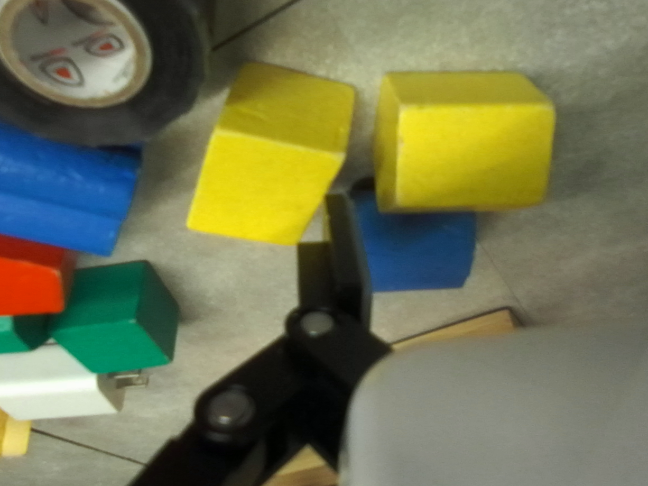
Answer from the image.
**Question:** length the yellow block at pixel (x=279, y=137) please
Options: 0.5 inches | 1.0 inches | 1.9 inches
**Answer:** 1.9 inches

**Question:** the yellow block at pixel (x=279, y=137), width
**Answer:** 1.3 inches

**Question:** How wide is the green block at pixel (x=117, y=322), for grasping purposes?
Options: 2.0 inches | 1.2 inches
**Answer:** 2.0 inches

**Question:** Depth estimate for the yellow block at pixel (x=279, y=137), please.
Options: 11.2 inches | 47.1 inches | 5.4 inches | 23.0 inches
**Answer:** 5.4 inches

